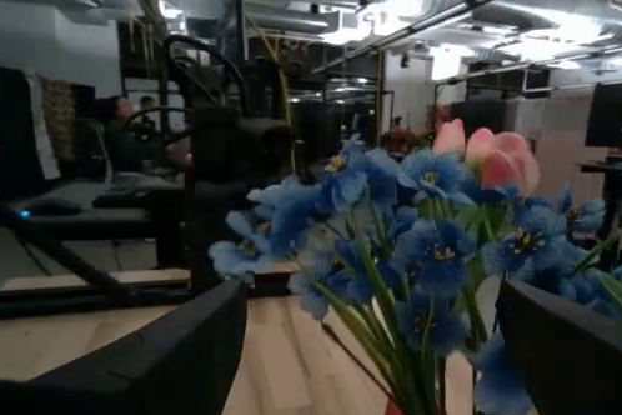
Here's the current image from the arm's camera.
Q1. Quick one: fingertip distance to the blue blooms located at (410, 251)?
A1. Approx. 6.7 cm.

